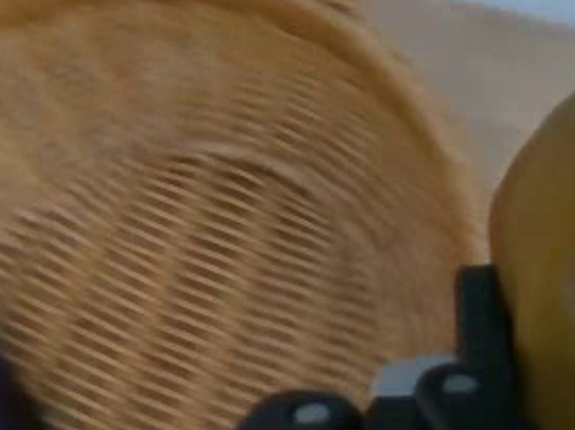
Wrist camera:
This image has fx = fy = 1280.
### distance camera the wicker basket at [164, 219]
Roughly is fine.
The wicker basket at [164, 219] sits about 19 inches away.

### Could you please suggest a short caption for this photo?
Woven basket seen from above

### What's the depth of pixel [465, 26] in this frame? Roughly is fine.
Around 19 inches.

### Tell me the distance between the camera and pixel [9, 354]. Roughly is fine.
The depth is 19 inches.

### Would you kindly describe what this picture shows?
A round, light brown woven basket fills most of the view on a pale surface, with dark gripper parts along the bottom edge and a smooth yellowish-brown object at the right.

### What's the depth to pixel [211, 159]? Roughly is fine.
Roughly 19 inches from the viewpoint.

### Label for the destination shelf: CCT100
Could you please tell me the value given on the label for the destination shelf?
The label for the destination shelf is CCT100.

